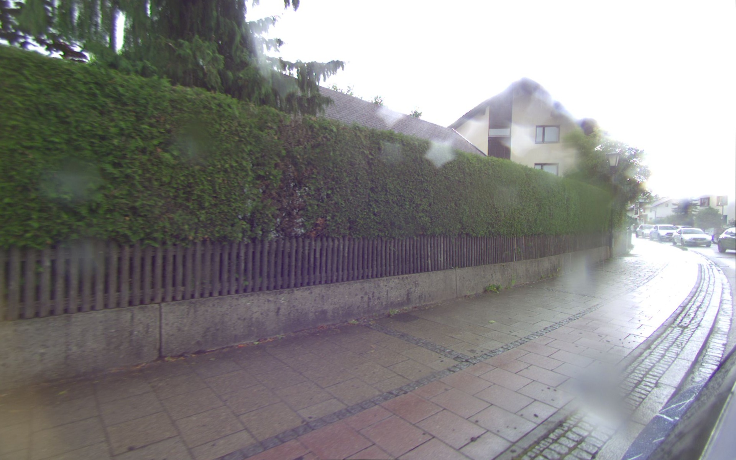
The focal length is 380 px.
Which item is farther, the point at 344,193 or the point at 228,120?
the point at 344,193

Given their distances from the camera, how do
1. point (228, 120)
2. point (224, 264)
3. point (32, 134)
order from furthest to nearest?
1. point (224, 264)
2. point (228, 120)
3. point (32, 134)

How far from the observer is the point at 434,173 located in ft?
20.2

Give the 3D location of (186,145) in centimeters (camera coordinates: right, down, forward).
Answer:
(-167, -73, 360)

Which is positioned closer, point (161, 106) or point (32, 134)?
point (32, 134)

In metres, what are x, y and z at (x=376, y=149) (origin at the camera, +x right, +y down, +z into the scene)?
(0.19, -1.03, 5.36)

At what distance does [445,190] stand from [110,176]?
4703 millimetres

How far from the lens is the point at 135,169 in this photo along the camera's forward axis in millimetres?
3328

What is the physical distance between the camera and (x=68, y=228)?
10.1 feet

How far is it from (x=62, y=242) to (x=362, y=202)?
10.6ft

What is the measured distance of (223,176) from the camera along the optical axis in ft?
12.6

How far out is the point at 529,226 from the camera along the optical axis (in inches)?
341

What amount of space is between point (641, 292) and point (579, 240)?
426 cm

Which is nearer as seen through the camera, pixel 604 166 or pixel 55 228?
pixel 55 228

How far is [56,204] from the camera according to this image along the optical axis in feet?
9.99

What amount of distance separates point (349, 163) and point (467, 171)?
8.82ft

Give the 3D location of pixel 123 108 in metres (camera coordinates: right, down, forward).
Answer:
(-2.06, -0.97, 3.28)

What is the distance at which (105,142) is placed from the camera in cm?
319

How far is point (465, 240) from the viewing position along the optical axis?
6.98m

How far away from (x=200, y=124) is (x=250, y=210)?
37.4 inches

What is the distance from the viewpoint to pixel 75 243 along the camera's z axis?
3.15 meters

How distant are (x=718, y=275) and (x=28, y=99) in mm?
15205

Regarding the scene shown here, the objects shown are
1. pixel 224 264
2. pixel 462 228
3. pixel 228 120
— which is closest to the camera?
pixel 228 120
